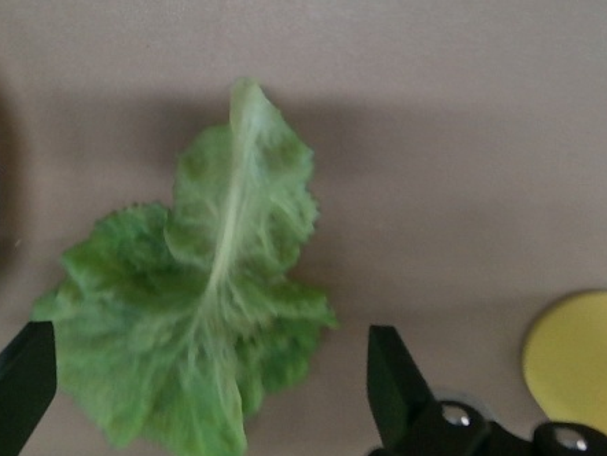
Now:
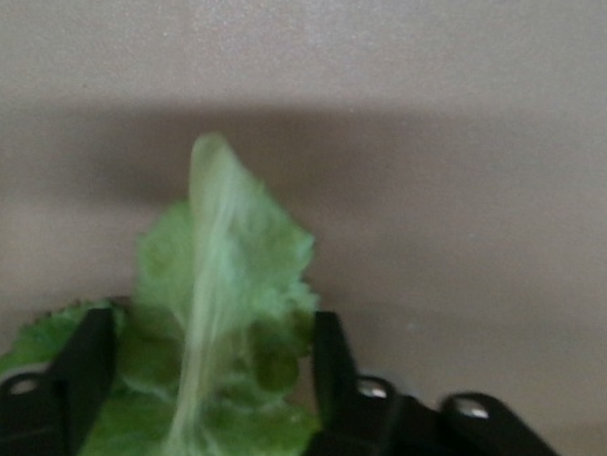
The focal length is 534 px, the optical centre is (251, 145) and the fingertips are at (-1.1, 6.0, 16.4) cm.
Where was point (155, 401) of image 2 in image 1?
[195, 270]
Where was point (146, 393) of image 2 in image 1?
[188, 262]
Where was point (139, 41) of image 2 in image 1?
[188, 14]
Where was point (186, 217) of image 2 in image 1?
[220, 135]
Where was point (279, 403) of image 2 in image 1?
[282, 277]
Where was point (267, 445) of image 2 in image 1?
[275, 299]
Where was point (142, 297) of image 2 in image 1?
[182, 197]
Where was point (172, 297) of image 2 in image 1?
[207, 193]
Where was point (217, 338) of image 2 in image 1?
[244, 218]
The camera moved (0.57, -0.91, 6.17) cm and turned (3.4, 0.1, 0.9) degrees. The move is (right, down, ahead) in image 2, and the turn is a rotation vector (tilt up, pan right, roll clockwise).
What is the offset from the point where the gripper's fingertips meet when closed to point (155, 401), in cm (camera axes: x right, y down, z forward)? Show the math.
In image 1: (195, 270)
Lens distortion: small
Corrected for the turn = (195, 270) rotated by (-3.4, -0.1, -0.9) degrees = (195, 305)
Disparity in y = 305 - 401 = -96 px
Pixels from centre = 305 - 145 = 160 px
Depth = (focal length × move down - pixels from centre × move ahead) / disparity = (534 × (-0.91) - 160 × 6.17) / (-96) = (-485.94 - 987.2) / (-96) = -1473.14 / (-96) = 15.3 cm
Right of the camera = (x - centre x) × depth / focal length = (155 - 251) × 15.3 / 534 = -2.8 cm
Down from the camera = (y - centre y) × depth / focal length = (401 - 145) × 15.3 / 534 = 7.3 cm
From the fingertips = (right, down, depth) - fingertips = (-2.8, 7.3, 15.3) - (-1.1, 6.0, 16.4) = (-1.7, 1.3, -1.1) cm
Between the fingers? maybe
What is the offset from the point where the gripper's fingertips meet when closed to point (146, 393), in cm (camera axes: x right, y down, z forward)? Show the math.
In image 1: (188, 262)
Lens distortion: small
Corrected for the turn = (188, 262) rotated by (-3.4, -0.1, -0.9) degrees = (188, 297)
Disparity in y = 297 - 393 = -96 px
Pixels from centre = 297 - 145 = 152 px
Depth = (focal length × move down - pixels from centre × move ahead) / disparity = (534 × (-0.91) - 152 × 6.17) / (-96) = (-485.94 - 937.84) / (-96) = -1423.78 / (-96) = 14.8 cm
Right of the camera ≈ -3.0 cm
Down from the camera ≈ 7.0 cm
From the fingertips = (right, down, depth) - fingertips = (-3.0, 7.0, 14.8) - (-1.1, 6.0, 16.4) = (-1.9, 1.0, -1.6) cm
Between the fingers? yes
